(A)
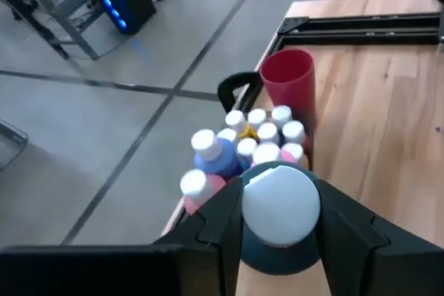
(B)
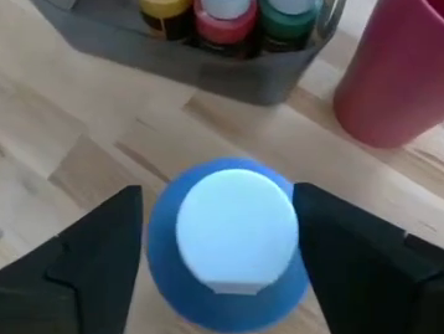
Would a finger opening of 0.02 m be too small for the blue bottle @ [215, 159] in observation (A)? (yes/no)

Yes

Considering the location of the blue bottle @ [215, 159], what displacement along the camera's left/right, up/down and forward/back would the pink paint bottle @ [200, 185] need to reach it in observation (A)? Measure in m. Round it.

right 0.01, then up 0.02, then forward 0.03

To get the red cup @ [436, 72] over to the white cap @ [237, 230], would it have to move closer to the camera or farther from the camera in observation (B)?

closer

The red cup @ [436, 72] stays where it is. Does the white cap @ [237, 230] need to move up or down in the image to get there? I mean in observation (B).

up

